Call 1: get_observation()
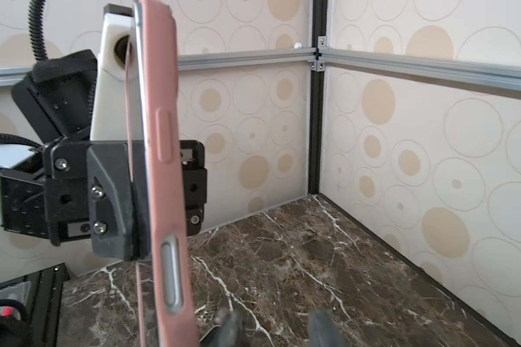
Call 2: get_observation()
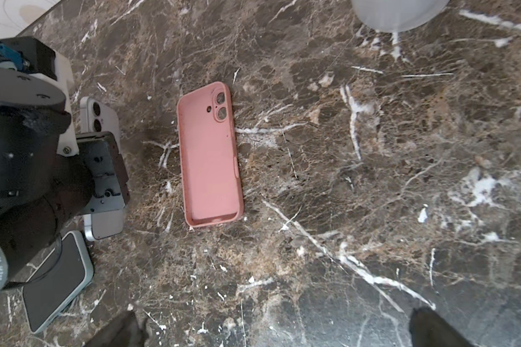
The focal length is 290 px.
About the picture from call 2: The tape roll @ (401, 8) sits 24.1 cm from the camera.
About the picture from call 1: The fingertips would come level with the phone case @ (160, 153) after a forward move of 2.3 cm.
